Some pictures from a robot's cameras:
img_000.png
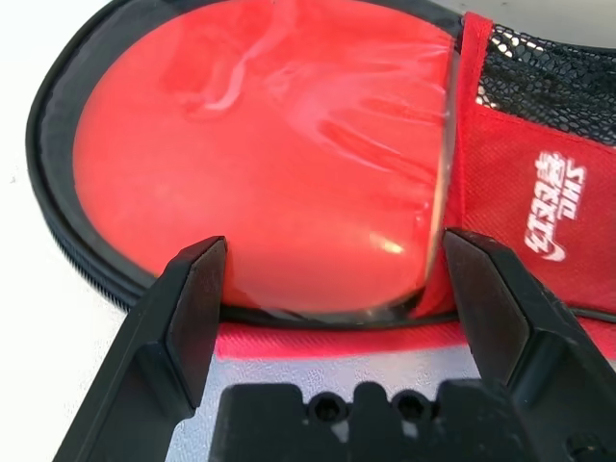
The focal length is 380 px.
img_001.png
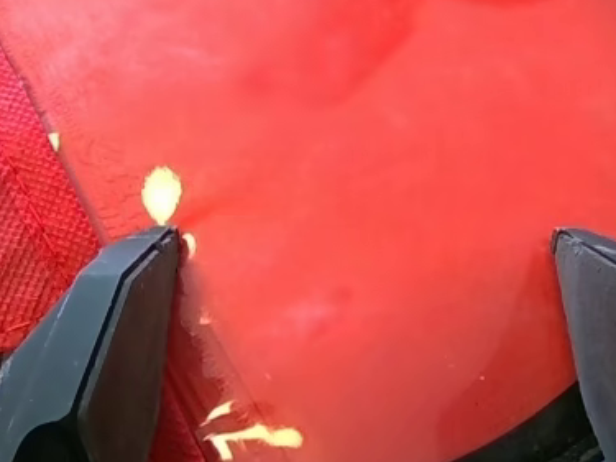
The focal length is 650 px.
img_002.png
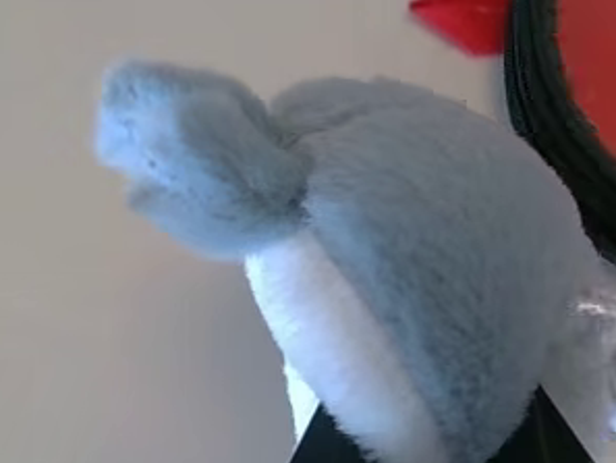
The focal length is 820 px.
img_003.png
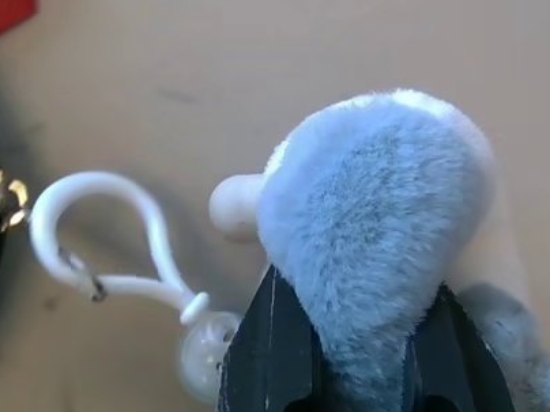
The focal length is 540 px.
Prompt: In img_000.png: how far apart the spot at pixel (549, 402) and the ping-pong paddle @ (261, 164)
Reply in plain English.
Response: From the spot at pixel (549, 402) to the ping-pong paddle @ (261, 164) it is 10.6 centimetres.

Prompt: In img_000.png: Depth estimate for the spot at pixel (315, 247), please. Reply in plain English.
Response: Along the camera's viewing axis, the spot at pixel (315, 247) is 12.3 centimetres out.

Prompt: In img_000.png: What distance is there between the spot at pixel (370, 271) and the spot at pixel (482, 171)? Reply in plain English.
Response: The straight-line distance between the spot at pixel (370, 271) and the spot at pixel (482, 171) is 5.5 centimetres.

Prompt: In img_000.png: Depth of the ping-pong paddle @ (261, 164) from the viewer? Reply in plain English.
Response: The ping-pong paddle @ (261, 164) has a depth from the camera of 13.6 centimetres.

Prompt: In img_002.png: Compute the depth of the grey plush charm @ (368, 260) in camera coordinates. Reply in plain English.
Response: The z-distance from the camera to the grey plush charm @ (368, 260) is 9.2 centimetres.

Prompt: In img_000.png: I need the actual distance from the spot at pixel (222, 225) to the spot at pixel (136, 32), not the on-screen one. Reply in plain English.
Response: The spot at pixel (222, 225) and the spot at pixel (136, 32) are 9.7 centimetres apart.

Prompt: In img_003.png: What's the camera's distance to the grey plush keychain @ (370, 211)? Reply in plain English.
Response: The range from the camera to the grey plush keychain @ (370, 211) is 9.2 centimetres.

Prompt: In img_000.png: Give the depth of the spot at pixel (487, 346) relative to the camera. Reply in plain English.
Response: The z-distance from the camera to the spot at pixel (487, 346) is 9.1 centimetres.

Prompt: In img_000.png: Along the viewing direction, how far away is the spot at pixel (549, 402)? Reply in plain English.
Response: By my estimate, the spot at pixel (549, 402) is 7.6 centimetres from the camera.

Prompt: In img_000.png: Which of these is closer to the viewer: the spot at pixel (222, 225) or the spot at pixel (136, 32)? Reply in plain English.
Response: In the comparison between the spot at pixel (222, 225) and the spot at pixel (136, 32), the closer to the camera is the spot at pixel (222, 225).

